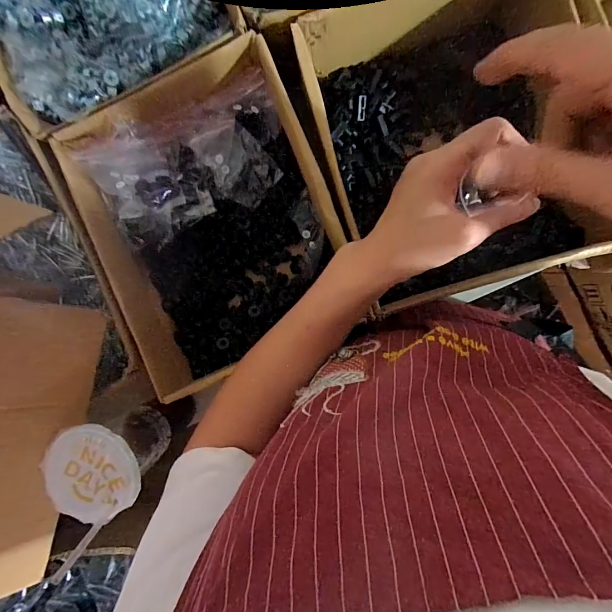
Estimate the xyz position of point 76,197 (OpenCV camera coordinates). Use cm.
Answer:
(-24.9, -11.7, 36.5)

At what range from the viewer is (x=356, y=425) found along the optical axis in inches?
7.70

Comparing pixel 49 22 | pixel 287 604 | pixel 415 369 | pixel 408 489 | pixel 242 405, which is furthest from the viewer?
pixel 49 22

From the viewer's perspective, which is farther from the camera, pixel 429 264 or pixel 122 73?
pixel 122 73

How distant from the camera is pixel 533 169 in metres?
0.164

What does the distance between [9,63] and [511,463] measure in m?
0.580

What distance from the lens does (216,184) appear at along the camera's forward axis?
0.428 m

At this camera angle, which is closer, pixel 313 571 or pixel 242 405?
pixel 313 571

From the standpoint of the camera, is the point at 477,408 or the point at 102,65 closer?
the point at 477,408

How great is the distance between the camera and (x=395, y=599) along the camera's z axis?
0.440 ft

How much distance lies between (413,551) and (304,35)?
423 millimetres

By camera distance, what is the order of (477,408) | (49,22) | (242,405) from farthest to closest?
(49,22) > (242,405) > (477,408)

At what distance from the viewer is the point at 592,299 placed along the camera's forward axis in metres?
0.698

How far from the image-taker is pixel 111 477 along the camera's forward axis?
31.7cm

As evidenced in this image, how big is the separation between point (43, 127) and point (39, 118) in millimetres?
17

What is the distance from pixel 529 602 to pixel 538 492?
0.041m

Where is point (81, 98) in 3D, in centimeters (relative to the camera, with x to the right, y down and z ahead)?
(-24.0, -22.2, 36.0)

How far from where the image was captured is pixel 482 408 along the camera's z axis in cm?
19.2

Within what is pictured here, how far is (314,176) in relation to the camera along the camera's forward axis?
339mm

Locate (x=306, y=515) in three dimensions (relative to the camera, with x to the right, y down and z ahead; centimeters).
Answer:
(0.0, 10.3, 16.5)

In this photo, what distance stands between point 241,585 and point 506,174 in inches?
9.26

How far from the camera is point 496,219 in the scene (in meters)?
0.231

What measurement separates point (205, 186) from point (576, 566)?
44.3 cm
